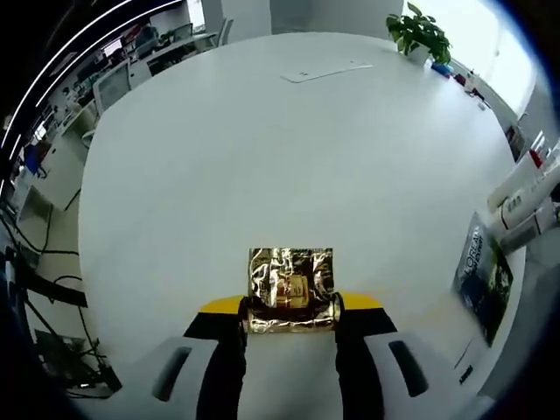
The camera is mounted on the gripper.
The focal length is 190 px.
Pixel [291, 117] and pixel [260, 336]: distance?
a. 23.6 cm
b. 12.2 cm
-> a.
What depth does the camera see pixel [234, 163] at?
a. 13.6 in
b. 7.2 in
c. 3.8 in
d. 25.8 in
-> b.
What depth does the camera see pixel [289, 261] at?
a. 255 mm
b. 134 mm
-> b.
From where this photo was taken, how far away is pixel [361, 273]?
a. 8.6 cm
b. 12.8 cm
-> b.
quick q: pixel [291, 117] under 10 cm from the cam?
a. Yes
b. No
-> b.
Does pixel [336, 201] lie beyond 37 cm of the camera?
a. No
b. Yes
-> a.
